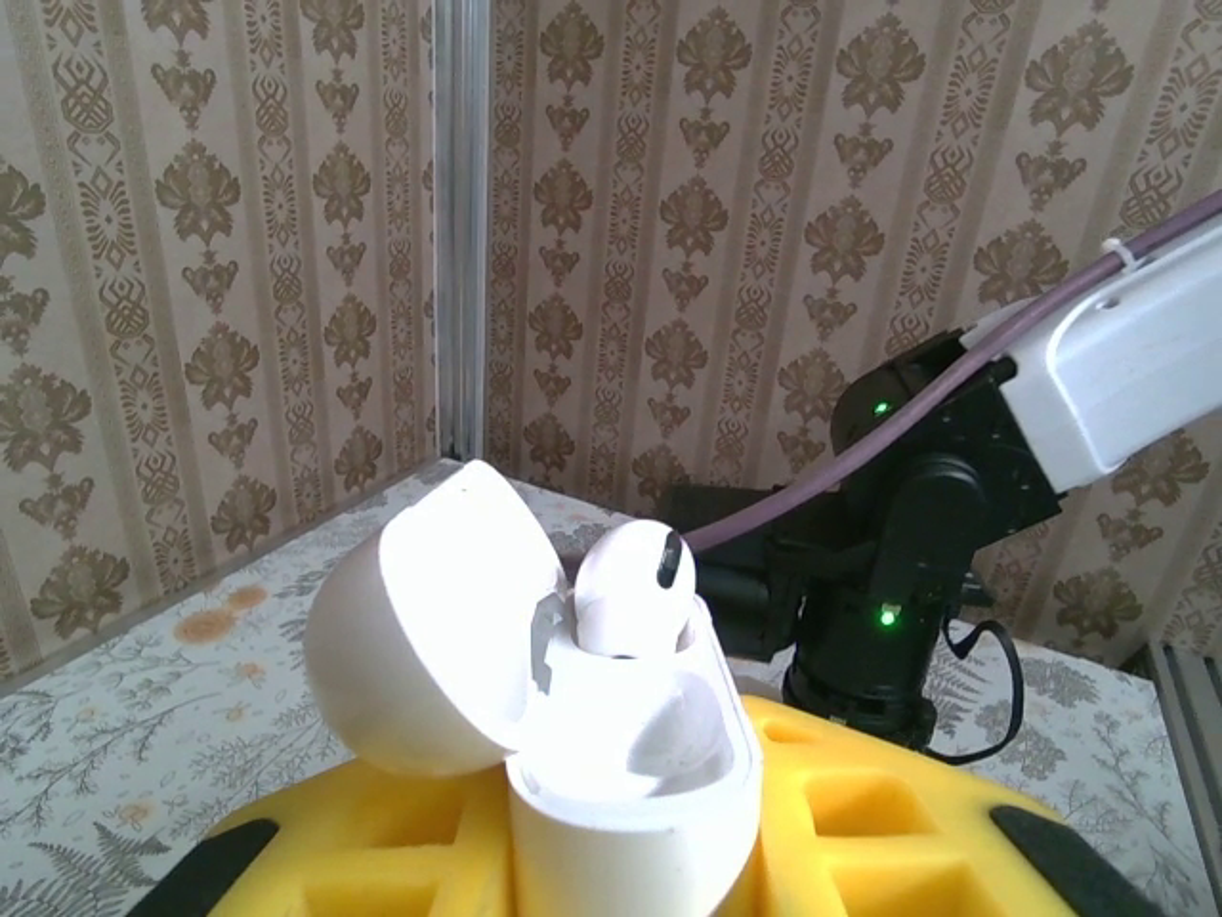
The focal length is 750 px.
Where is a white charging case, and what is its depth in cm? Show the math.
Pixel: (447, 667)
Endpoints: (380, 532), (735, 879)
Span in pixels = √((735 − 380)² + (879 − 532)²) = 496 px
Physical span ≈ 3.8 cm
Distance from the camera = focal length × physical span / span in pixels = 750 × 3.8 / 496 = 5.7 cm
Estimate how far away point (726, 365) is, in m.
0.729
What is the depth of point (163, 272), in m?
0.539
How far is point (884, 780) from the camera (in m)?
0.067
